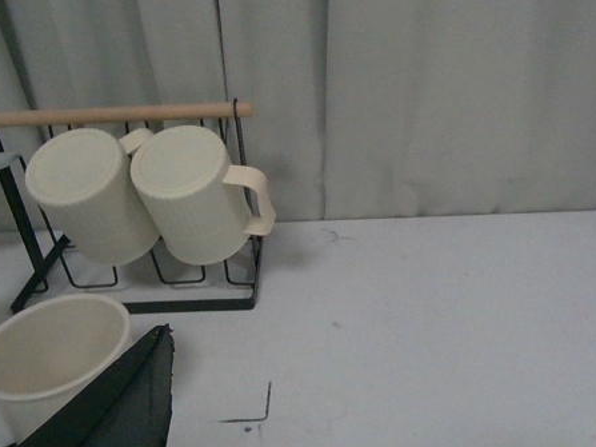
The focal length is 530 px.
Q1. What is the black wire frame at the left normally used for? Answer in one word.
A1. Drying

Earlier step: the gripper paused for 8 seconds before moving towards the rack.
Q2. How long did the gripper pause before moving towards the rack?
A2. 8 seconds

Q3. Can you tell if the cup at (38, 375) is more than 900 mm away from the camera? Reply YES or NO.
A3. NO

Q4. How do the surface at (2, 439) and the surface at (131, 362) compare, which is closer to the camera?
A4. surface at (131, 362)

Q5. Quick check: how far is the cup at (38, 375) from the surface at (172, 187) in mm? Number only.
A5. 164

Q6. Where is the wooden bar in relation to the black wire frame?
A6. The wooden bar is on top of the black wire frame.

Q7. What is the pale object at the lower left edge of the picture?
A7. A cream-coloured cup

